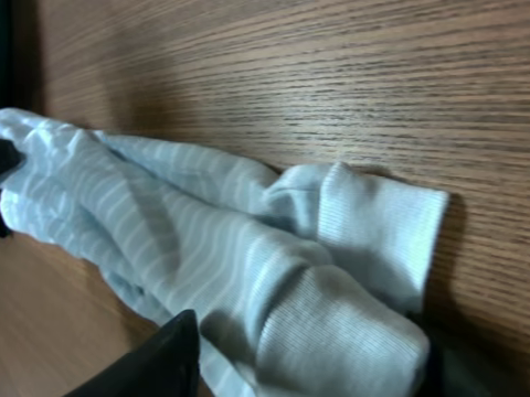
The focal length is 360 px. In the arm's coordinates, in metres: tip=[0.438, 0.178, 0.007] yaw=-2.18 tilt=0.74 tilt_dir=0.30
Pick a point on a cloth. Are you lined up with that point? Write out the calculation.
Cloth: at (290, 253)
Spot straight below the gripper: (310, 328)
Offset right in the image ≈ -0.003 m
Offset up in the image ≈ 0.021 m
Image right, in the arm's axes = (cos(yaw), sin(yaw)) = (cos(-2.18), sin(-2.18)) = (-0.572, -0.820)
Image up, in the arm's axes = (-sin(yaw), cos(yaw)) = (0.820, -0.572)
Move = offset right · image right + offset up · image up = -0.003 · (-0.572, -0.820) + 0.021 · (0.820, -0.572) = (0.019, -0.010) m
Goal = tip + move = (0.438, 0.178) + (0.019, -0.010) = (0.457, 0.168) m
Length of the move = √(0.019² + (-0.010)²) = 0.021 m
Lined up (within 0.02 m)? 0.021 ≥ 0.02, so no
